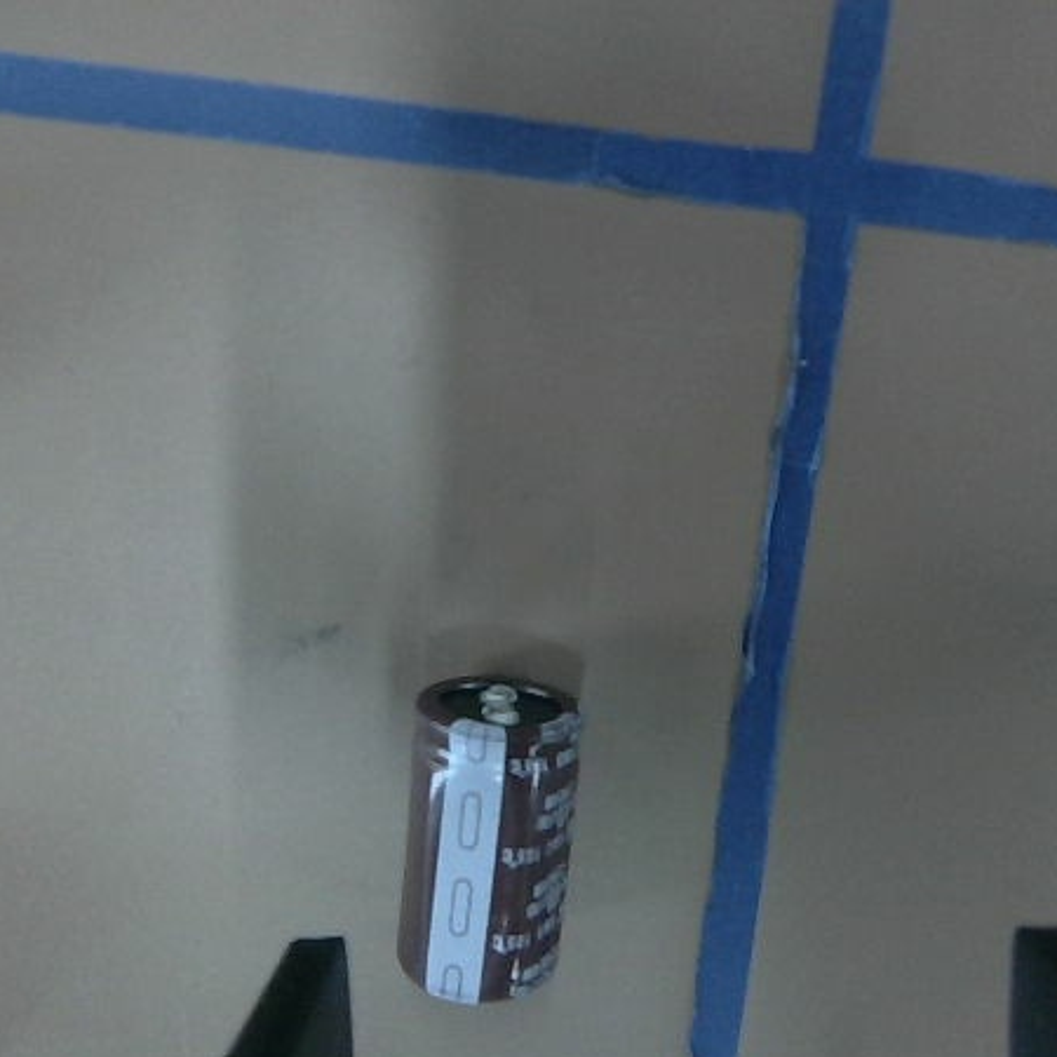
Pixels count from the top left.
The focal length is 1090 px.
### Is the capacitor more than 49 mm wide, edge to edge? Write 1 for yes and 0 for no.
0

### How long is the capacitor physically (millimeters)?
57 mm or so.

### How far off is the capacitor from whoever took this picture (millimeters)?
Depth: 179 mm.

